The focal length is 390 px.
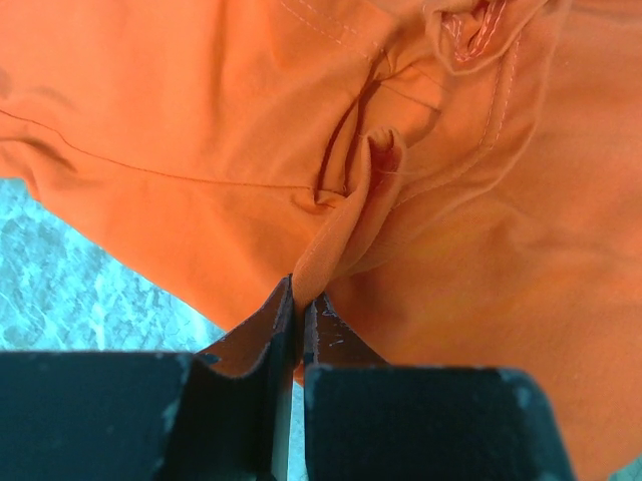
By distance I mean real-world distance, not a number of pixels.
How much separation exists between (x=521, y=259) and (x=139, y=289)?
182 millimetres

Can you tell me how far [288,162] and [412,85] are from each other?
2.59 inches

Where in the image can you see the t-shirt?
(201, 110)

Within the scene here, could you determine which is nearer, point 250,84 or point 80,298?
point 250,84

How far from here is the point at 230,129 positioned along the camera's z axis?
7.09 inches

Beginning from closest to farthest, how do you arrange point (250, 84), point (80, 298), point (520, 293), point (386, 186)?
point (386, 186) → point (520, 293) → point (250, 84) → point (80, 298)

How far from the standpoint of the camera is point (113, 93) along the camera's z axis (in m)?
0.19

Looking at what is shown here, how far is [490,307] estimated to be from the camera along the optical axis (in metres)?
0.16

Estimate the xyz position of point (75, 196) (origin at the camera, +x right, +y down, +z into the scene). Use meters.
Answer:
(-0.120, -0.023, 0.191)

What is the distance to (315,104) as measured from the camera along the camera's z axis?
0.17 m

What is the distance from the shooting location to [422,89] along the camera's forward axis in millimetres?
174

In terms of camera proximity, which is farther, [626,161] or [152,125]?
[152,125]

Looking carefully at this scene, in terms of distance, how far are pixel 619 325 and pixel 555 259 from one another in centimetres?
3.5

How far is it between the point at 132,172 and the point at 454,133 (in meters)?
0.15

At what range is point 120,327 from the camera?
0.20m

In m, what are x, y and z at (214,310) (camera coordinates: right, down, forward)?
(-0.051, 0.032, 0.190)

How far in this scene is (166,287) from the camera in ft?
0.64

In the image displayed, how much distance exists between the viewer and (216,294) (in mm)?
187
